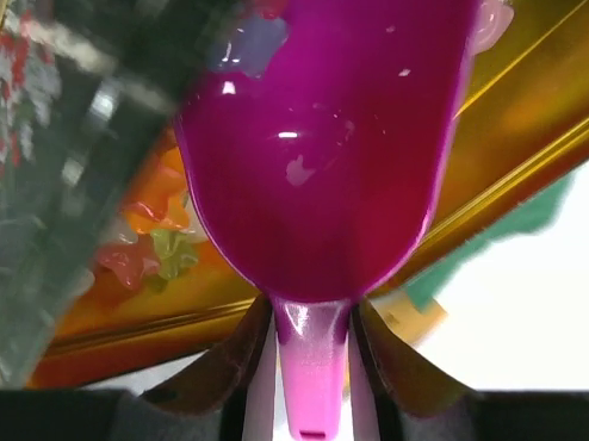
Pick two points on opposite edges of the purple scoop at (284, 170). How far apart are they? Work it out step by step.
True size ≈ 6.5 cm
Edge pixels: (180, 145), (433, 206)
Size in the image = √((433 - 180)² + (206 - 145)²) = 260 px
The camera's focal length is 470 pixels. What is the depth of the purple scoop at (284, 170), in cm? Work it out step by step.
Distance from the camera = focal length · true size / size in the image = 470 · 6.5 / 260 = 11.8 cm
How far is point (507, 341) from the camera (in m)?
0.684
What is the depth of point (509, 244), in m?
0.636
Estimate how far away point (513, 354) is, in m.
0.684
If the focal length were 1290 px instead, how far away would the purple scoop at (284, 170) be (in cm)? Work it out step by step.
Distance from the camera = focal length · true size / size in the image = 1290 · 6.5 / 260 = 32.2 cm
